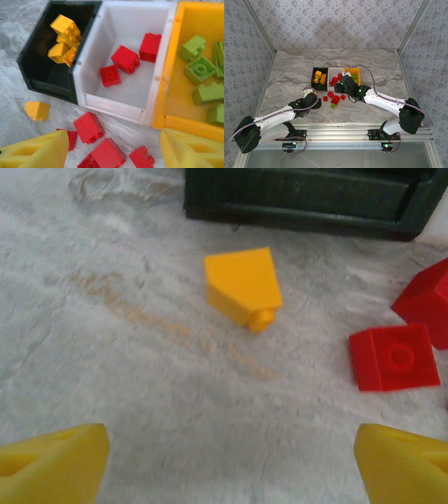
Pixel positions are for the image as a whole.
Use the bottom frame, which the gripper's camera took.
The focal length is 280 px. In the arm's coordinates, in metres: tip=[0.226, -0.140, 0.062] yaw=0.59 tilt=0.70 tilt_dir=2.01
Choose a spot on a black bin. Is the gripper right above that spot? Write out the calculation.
Black bin: pixel (301, 199)
Where the gripper would land: (219, 427)
Gap right in the picture ≈ 0.035 m
Gap up in the picture ≈ 0.105 m
Picture right, in the arm's axes = (cos(yaw), sin(yaw)) = (cos(0.59), sin(0.59)) = (0.831, 0.556)
Picture up, in the arm's axes = (-sin(yaw), cos(yaw)) = (-0.556, 0.831)
Move = gap right · picture right + gap up · picture up = 0.035 · (0.831, 0.556) + 0.105 · (-0.556, 0.831) = (-0.029, 0.107) m
Target = tip + move = (0.226, -0.140) + (-0.029, 0.107) = (0.197, -0.033) m
Length of the move = √((-0.029)² + 0.107²) = 0.111 m
Lined up (within 0.02 m)? 0.111 ≥ 0.02, so no
